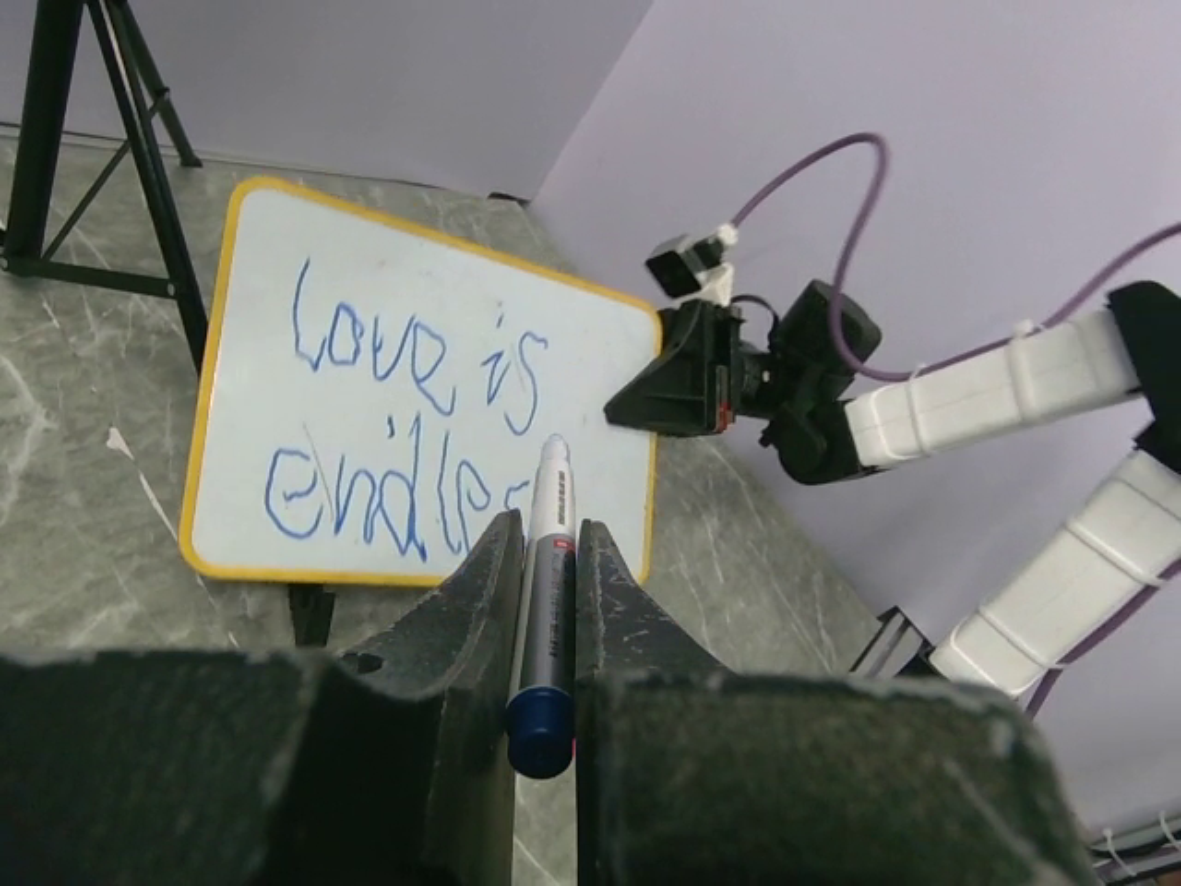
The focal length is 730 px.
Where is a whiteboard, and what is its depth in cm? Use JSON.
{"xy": [395, 364], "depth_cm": 41.8}
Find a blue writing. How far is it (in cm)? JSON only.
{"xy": [298, 484], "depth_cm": 38.0}
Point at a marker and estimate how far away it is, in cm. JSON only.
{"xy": [539, 718], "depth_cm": 4.4}
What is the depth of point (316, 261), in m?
0.392
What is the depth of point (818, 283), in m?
0.563
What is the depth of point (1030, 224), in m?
0.675
